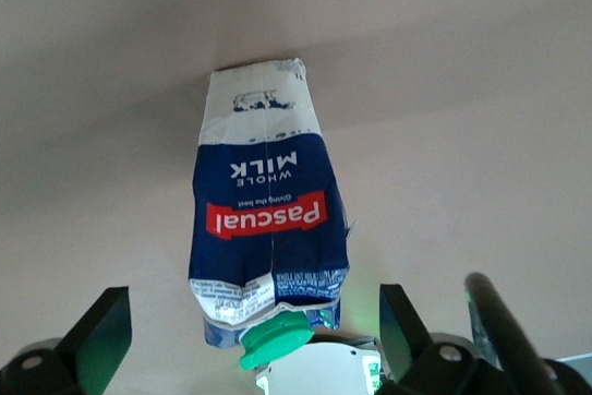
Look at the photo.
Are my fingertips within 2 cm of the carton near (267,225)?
Nope
